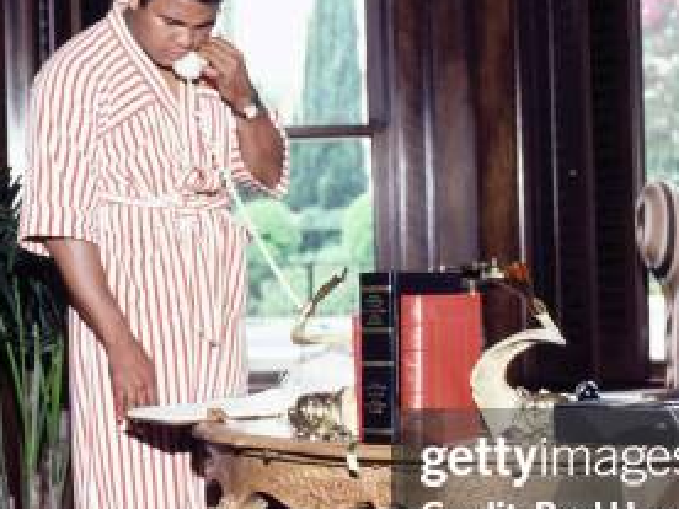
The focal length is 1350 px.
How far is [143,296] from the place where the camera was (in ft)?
9.38

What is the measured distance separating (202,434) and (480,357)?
0.53m

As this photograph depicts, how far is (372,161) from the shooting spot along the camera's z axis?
14.4 feet

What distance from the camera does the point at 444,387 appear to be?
221cm

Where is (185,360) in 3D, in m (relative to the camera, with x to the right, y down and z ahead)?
(-0.33, 0.23, 2.91)

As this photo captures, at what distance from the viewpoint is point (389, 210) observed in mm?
4363

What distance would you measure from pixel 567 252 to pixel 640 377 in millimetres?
435

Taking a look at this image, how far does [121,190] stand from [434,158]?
5.52 feet

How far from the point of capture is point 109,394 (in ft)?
9.36

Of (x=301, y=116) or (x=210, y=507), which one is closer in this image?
(x=210, y=507)

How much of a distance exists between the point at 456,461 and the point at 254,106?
113 cm

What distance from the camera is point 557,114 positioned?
4177 millimetres

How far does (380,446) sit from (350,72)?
2.57 metres

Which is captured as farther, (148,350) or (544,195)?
(544,195)

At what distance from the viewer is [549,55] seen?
419cm

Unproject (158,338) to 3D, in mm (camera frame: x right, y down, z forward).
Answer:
(-388, 179, 2875)

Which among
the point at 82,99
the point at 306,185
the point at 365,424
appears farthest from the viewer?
the point at 306,185

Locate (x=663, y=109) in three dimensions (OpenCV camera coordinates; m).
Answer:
(1.22, -0.55, 5.21)

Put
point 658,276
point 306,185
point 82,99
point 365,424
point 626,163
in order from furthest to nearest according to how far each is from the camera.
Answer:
1. point 306,185
2. point 626,163
3. point 658,276
4. point 82,99
5. point 365,424

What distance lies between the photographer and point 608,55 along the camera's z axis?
413 cm

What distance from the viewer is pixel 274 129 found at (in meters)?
3.04

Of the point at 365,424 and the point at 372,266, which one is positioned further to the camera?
the point at 372,266

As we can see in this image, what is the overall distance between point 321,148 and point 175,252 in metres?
3.26
